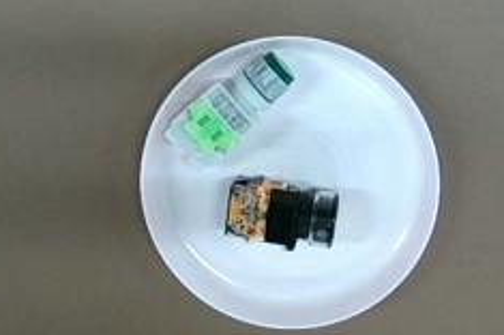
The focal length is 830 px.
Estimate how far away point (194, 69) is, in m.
0.500
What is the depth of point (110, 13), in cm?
51.6
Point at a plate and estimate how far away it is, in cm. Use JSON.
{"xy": [348, 132], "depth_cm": 51.5}
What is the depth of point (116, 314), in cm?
54.9
